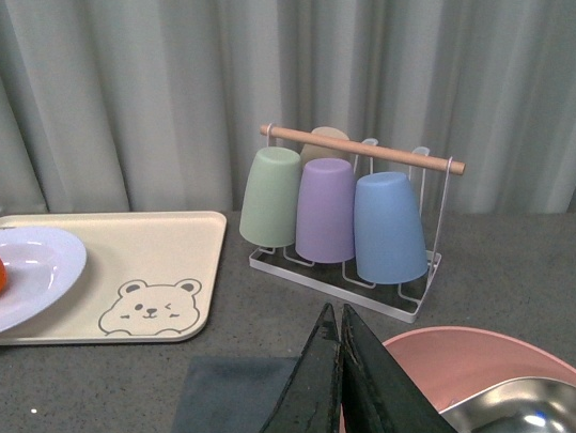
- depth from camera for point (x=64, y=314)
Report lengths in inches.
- Roughly 19.9 inches.
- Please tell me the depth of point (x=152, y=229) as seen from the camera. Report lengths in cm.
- Roughly 66.9 centimetres.
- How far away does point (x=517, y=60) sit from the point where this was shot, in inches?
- Roughly 23.0 inches.
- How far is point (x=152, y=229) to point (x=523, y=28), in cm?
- Roughly 60.3 centimetres.
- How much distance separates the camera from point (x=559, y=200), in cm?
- Roughly 68.8 centimetres.
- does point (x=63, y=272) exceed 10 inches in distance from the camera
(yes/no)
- Yes.
